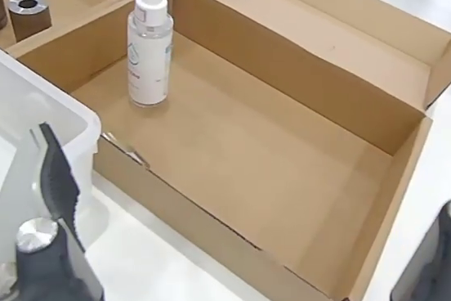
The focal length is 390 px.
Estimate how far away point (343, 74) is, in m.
0.414
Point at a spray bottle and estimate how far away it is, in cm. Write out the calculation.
Pixel: (151, 23)
Edges: (127, 38), (171, 38)
Apparent span = 171 - 127 = 44 px
Actual span ≈ 3.8 cm
Distance = focal length * actual span / apparent span = 390 * 3.8 / 44 = 33.7 cm
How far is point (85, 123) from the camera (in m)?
0.262
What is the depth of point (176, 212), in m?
0.301
